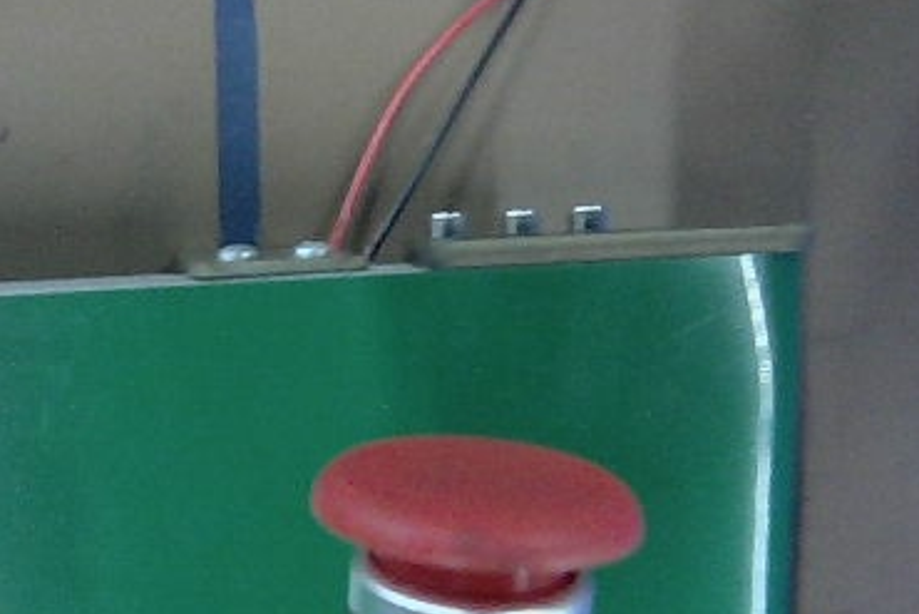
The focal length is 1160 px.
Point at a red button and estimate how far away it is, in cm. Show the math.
Pixel: (483, 523)
Endpoints: (311, 497), (638, 544)
Size in the image = √((638 - 311)² + (544 - 497)²) = 330 px
True size ≈ 4.1 cm
Distance from the camera = focal length · true size / size in the image = 1160 · 4.1 / 330 = 14.4 cm
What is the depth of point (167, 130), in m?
0.28
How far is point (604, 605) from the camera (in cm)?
24.1
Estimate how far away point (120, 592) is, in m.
0.22
